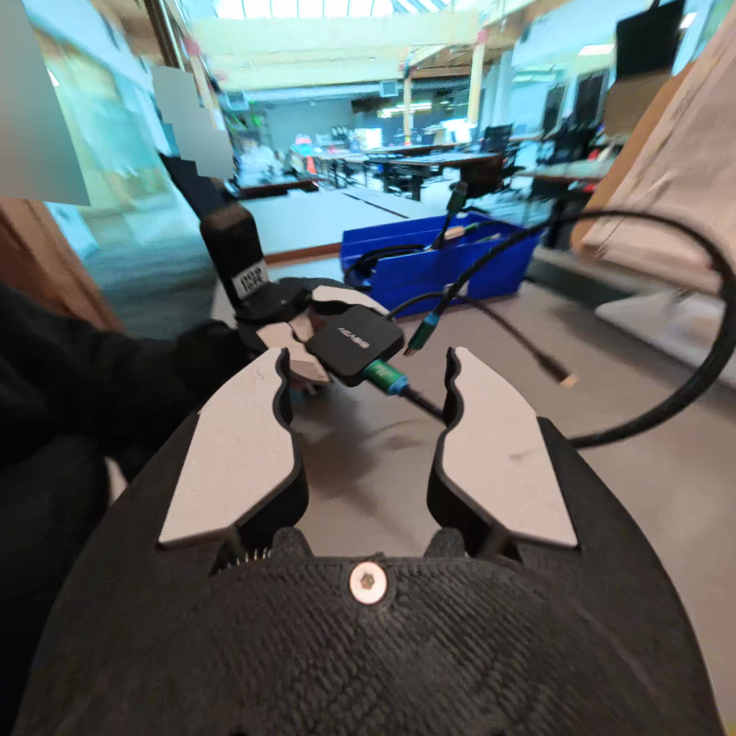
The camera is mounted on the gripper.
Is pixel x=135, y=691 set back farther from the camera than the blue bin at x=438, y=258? no
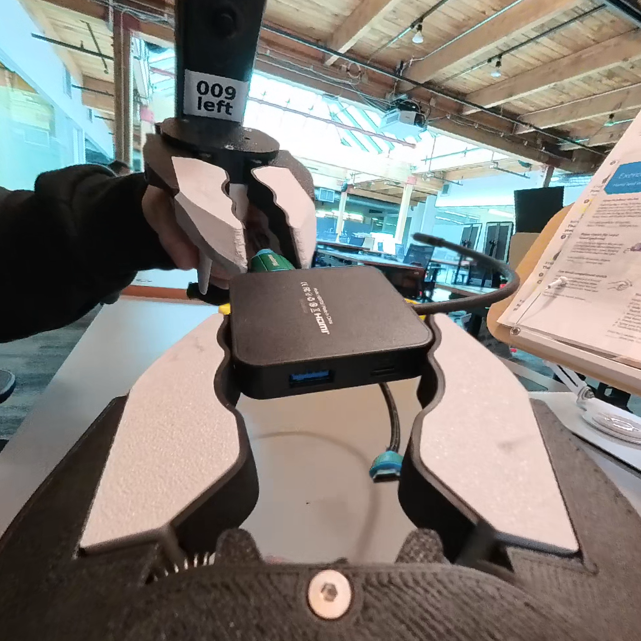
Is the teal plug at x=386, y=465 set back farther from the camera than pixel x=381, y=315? yes
